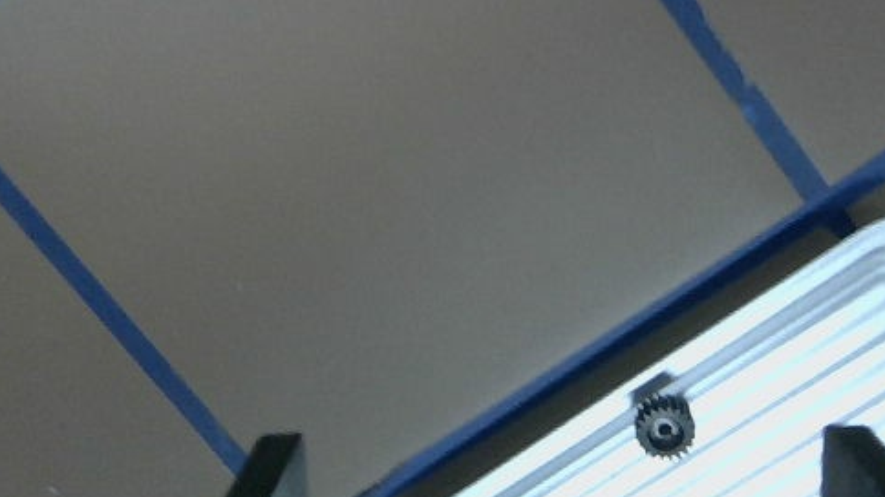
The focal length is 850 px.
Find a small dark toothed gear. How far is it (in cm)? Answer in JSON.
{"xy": [664, 426], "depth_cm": 31.0}
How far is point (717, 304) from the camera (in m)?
0.312
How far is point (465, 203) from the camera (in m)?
0.311
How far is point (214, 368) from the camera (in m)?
0.332
